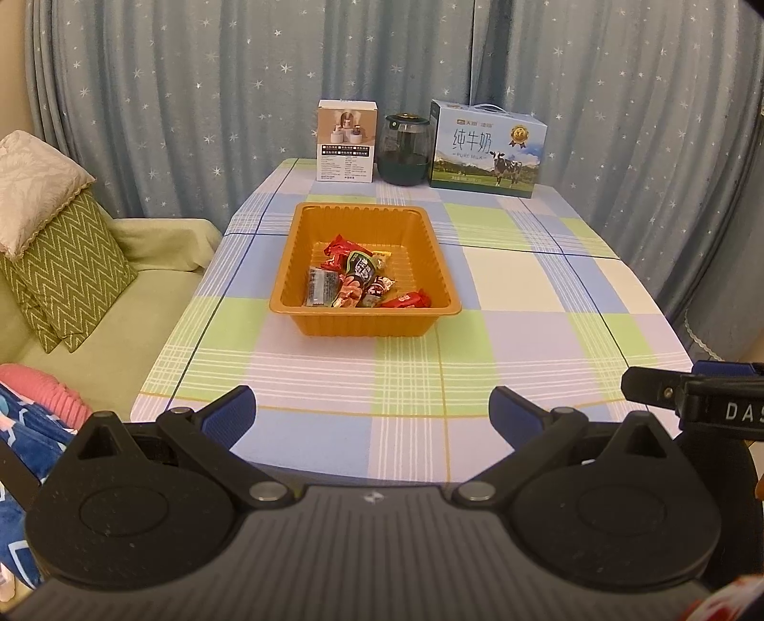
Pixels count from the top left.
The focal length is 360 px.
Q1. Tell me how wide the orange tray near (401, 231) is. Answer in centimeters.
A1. Close to 21.7 cm.

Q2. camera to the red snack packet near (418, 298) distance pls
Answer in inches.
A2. Looks like 18.0 in.

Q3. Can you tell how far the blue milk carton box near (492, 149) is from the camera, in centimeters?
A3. Looks like 77.4 cm.

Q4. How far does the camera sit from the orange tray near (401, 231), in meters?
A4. Maybe 0.604 m.

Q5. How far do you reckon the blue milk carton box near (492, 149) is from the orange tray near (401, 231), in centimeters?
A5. About 38.3 cm apart.

